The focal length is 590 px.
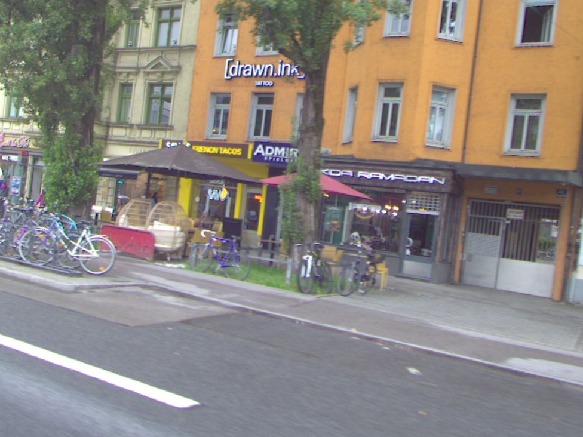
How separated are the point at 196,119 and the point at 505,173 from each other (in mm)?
12752

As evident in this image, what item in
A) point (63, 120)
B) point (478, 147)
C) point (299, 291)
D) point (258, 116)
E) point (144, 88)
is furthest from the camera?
point (144, 88)

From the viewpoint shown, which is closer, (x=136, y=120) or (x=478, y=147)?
(x=478, y=147)

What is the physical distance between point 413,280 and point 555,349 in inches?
344

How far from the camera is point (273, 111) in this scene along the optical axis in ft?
75.3

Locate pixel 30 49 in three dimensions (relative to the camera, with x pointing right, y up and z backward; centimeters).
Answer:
(-709, 441, -1555)

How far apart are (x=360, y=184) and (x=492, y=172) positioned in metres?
4.05

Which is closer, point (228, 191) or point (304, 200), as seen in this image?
point (304, 200)

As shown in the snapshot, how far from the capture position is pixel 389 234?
2626cm

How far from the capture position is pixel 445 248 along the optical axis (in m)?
19.5

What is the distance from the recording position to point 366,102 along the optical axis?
1963 centimetres

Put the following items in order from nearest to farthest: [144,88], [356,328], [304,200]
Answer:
[356,328] < [304,200] < [144,88]

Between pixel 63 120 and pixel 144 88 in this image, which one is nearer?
pixel 63 120

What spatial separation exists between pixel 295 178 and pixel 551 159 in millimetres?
9106

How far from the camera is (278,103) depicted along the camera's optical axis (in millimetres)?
22908

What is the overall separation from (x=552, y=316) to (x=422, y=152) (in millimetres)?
6586

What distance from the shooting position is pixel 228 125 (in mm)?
23891

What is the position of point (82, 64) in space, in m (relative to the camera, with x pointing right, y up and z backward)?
(-5.73, 4.06, -15.79)

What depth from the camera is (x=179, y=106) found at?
82.5 ft

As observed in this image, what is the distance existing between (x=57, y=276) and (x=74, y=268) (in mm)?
633

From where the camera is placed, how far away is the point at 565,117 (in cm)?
1833

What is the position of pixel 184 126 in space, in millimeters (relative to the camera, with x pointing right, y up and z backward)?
(-4628, 3808, -24998)

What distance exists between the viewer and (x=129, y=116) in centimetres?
2733
